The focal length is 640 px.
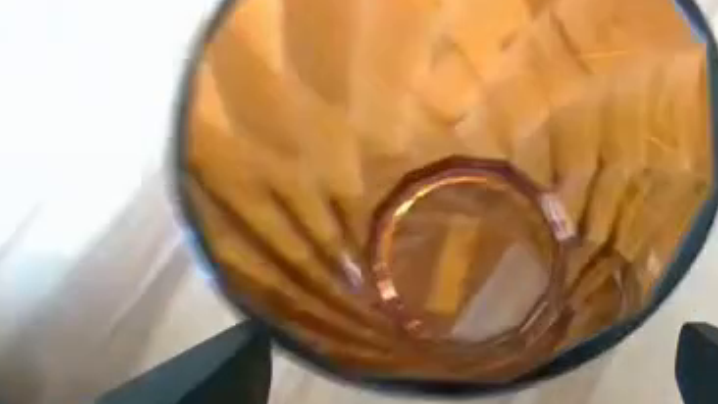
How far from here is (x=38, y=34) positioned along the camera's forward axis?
29.7cm

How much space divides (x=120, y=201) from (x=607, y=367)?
19.7cm

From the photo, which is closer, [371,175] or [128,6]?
[371,175]

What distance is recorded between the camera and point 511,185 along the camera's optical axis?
177 mm

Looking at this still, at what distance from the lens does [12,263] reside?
0.27 metres

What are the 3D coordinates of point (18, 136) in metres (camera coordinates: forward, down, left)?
(0.284, -0.027, 0.141)

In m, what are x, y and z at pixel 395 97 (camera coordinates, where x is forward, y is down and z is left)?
(0.163, -0.026, -0.010)

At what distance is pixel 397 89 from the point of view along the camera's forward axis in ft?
0.53

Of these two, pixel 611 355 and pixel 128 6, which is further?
pixel 128 6

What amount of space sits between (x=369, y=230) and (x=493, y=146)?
0.04 metres

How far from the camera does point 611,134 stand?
145 mm

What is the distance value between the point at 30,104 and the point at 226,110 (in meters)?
0.20

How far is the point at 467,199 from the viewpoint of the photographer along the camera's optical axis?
0.18 meters

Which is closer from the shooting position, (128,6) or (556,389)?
(556,389)

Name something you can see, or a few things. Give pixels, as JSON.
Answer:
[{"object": "glass", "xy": [454, 134]}]

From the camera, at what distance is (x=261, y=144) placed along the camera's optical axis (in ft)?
0.46

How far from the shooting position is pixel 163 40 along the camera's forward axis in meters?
0.28

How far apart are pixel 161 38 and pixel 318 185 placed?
159 mm
